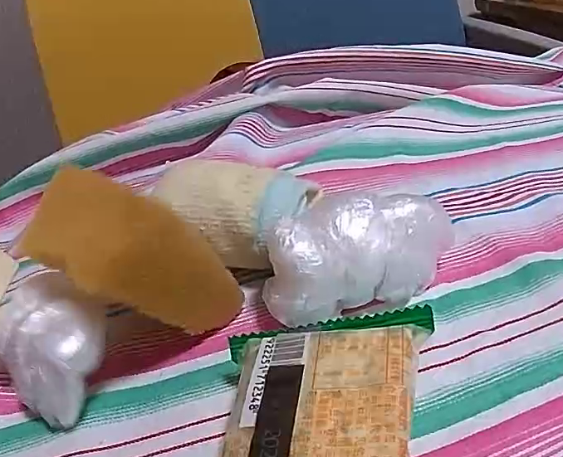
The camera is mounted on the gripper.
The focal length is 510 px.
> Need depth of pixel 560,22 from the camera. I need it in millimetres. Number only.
816
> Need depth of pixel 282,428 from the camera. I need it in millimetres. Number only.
112
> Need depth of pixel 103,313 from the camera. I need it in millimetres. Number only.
161
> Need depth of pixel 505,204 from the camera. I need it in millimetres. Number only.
230
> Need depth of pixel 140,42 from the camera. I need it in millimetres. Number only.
808
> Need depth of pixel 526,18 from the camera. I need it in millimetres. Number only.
920
